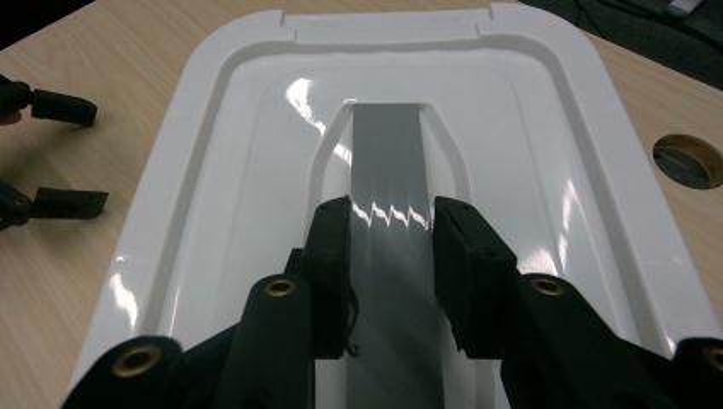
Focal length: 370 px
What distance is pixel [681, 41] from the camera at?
Roughly 124.0 centimetres
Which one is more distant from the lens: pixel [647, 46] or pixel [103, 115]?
Pixel [647, 46]
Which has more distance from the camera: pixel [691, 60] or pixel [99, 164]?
Pixel [691, 60]
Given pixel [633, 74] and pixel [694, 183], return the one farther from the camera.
Pixel [633, 74]
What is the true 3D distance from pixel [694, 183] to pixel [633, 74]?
Roughly 10.7 centimetres
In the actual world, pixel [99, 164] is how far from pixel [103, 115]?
Roughly 5.5 centimetres
